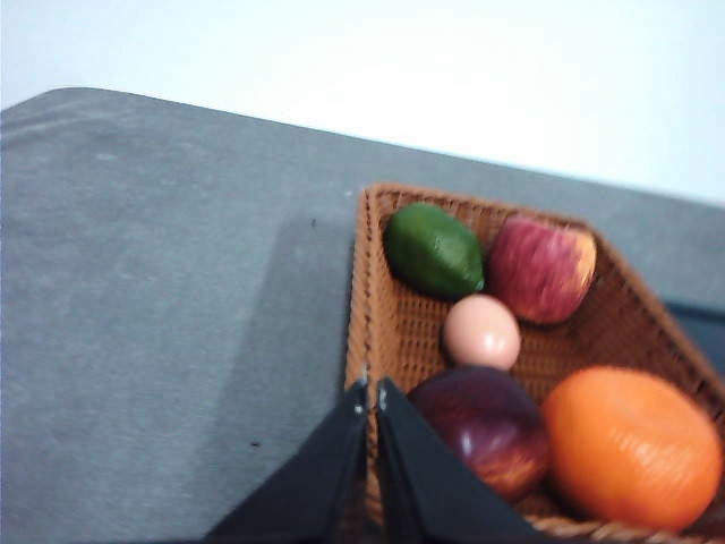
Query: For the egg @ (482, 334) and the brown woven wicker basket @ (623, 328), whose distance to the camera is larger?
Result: The brown woven wicker basket is farther.
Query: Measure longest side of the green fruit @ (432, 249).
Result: Somewhere around 3.2 inches.
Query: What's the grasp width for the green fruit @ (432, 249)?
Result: Close to 2.3 inches.
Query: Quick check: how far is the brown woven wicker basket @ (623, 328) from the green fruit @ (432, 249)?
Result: ~5.3 inches
